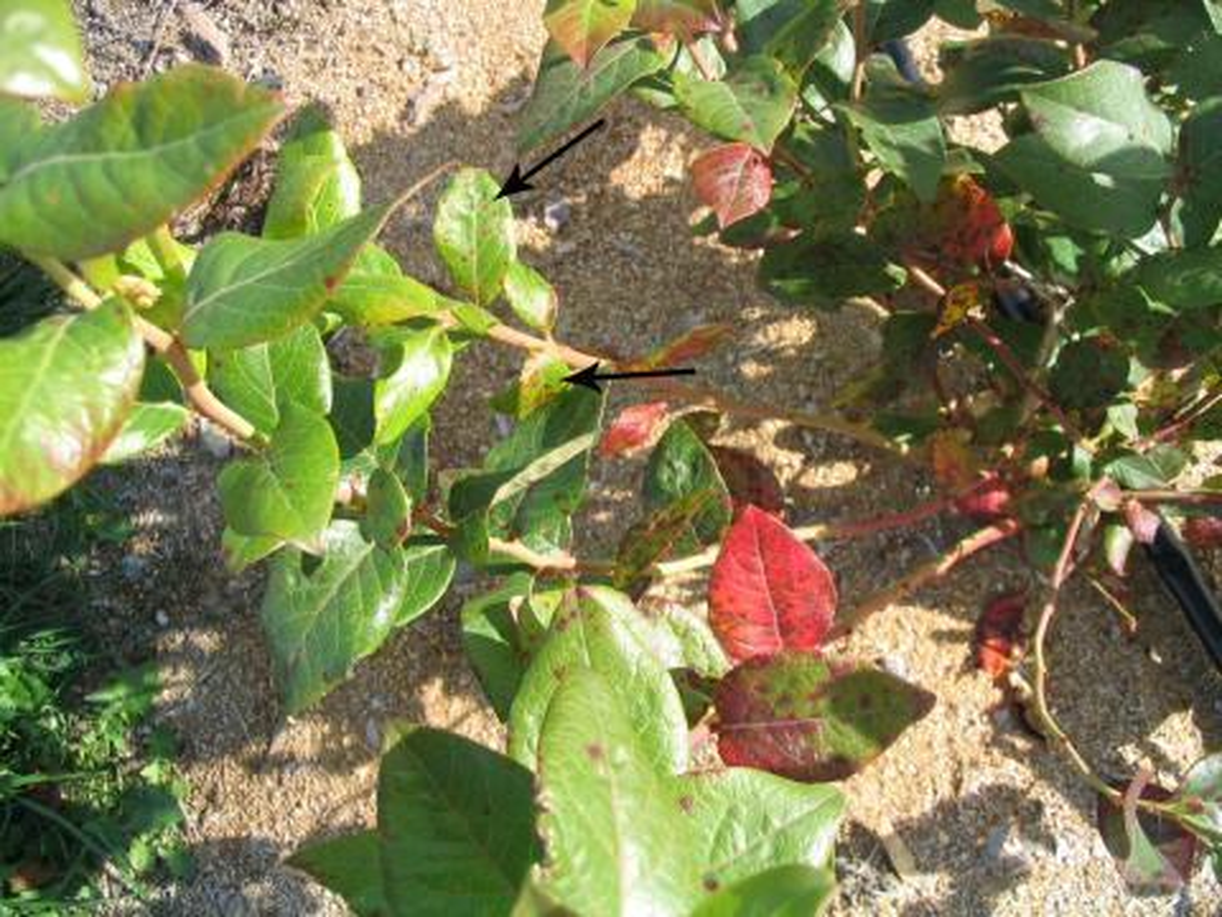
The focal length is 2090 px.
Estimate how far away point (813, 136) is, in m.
0.62
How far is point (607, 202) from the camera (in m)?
0.84
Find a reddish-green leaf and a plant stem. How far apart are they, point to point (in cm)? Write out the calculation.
Reddish-green leaf: at (810, 714), depth ≈ 53.8 cm
Plant stem: at (696, 390), depth ≈ 69.0 cm
Difference across the image ≈ 9.1 cm
Depth difference = 69.0 − 53.8 = 15.2 cm
Total distance = √(difference across the image² + depth difference²) = √(9.1² + 15.2²) = 17.7 cm
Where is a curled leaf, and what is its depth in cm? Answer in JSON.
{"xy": [767, 589], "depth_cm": 56.6}
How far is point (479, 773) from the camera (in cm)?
46.6
